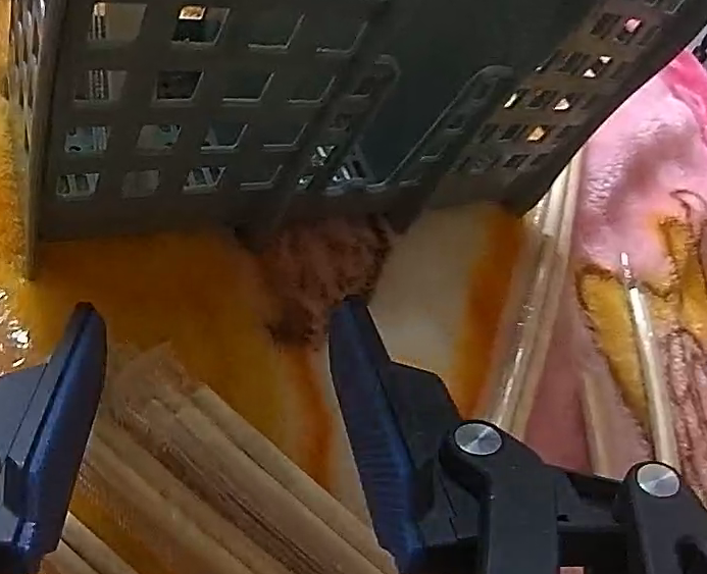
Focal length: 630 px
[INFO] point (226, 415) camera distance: 0.130 metres
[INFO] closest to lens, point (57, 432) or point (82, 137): point (57, 432)
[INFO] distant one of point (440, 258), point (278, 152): point (440, 258)
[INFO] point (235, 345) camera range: 0.147 metres
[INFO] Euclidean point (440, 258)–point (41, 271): 0.116 metres
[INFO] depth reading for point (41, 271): 0.130 metres
